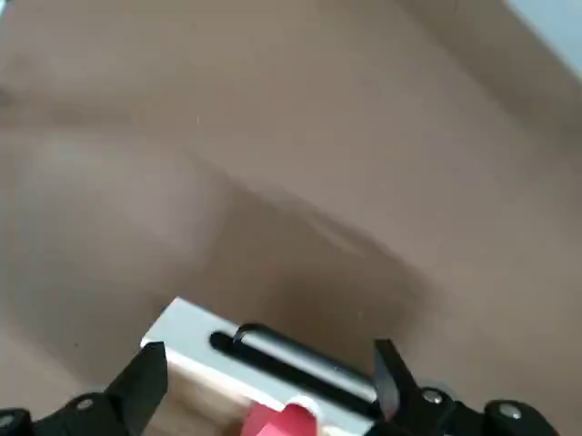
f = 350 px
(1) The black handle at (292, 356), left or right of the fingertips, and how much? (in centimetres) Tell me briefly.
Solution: 0.8cm right to line up with the black handle at (292, 356).
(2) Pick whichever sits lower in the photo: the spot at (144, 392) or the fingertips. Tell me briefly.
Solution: The spot at (144, 392) is lower in the photo.
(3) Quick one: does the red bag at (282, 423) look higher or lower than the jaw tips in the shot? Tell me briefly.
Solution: The red bag at (282, 423) is lower in the shot.
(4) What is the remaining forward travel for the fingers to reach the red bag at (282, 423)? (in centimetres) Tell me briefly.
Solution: The red bag at (282, 423): 14.8cm.
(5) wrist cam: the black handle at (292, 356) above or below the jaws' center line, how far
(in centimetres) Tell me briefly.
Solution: Target offset 10.1cm down.
